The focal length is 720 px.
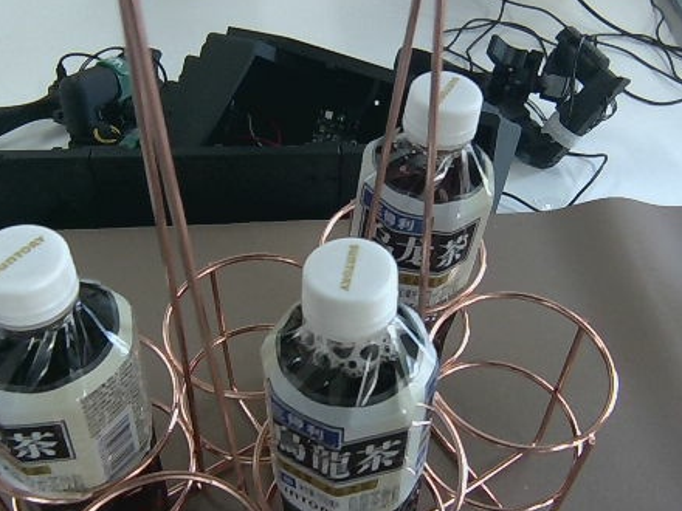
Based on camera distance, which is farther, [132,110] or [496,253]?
[132,110]

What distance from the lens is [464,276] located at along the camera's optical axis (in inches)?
13.70

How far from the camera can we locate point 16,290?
220 millimetres

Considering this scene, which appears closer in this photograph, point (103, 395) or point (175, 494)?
point (103, 395)

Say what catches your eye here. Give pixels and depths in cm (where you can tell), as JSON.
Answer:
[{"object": "tea", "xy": [352, 420], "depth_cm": 23.1}, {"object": "copper wire rack", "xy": [151, 140]}]

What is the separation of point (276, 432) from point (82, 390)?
6.8 cm

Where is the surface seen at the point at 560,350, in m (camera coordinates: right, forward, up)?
(0.145, 0.474, -0.063)

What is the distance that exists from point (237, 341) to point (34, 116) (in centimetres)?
44.9

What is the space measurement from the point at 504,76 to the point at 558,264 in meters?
0.320

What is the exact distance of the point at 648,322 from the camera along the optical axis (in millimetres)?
491

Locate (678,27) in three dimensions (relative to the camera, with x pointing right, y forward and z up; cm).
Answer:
(45.8, 99.2, 31.0)

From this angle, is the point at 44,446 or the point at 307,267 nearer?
the point at 307,267

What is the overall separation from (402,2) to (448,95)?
31.10 inches

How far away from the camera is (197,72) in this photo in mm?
575

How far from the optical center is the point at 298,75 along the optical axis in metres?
0.600

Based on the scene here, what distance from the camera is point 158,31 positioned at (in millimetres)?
952

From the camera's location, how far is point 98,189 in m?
0.547

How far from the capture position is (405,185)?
0.306 m
